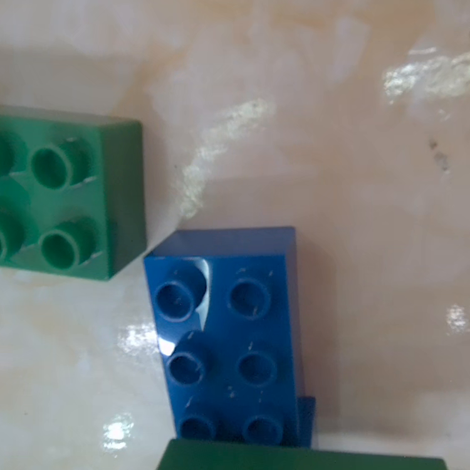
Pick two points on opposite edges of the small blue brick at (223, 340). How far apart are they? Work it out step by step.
True size ≈ 3.4 cm
Edge pixels: (159, 348), (299, 332)
Size in pixels = √((299 - 159)² + (348 - 332)²) = 141 px
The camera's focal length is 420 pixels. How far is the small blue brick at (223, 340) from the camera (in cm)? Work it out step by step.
Distance = focal length · true size / size in pixels = 420 · 3.4 / 141 = 10.1 cm
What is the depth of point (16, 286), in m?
0.120
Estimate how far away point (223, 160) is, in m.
0.102
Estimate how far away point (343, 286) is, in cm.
11.0
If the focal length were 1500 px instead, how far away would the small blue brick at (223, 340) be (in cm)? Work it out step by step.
Distance = focal length · true size / size in pixels = 1500 · 3.4 / 141 = 36.2 cm
